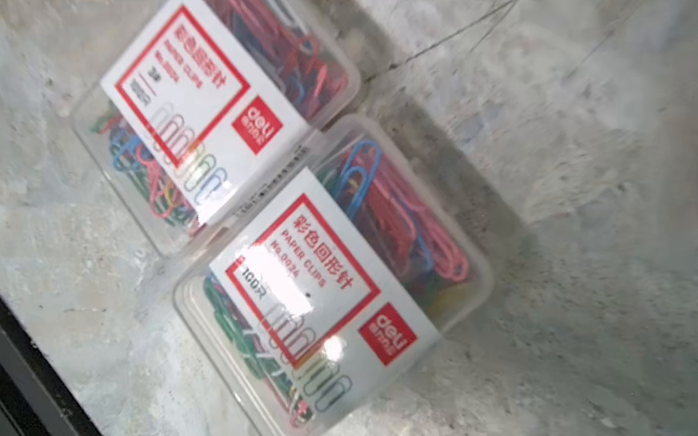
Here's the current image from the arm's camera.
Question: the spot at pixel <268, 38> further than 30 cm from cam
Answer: no

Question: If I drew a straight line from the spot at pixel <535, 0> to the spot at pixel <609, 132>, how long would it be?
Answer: about 3.7 cm

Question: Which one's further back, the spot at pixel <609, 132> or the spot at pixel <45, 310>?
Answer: the spot at pixel <45, 310>

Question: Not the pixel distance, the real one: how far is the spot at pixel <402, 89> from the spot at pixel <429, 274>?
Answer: about 5.0 cm

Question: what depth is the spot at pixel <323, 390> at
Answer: about 13.2 cm

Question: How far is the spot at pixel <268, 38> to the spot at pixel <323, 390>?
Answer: about 8.2 cm

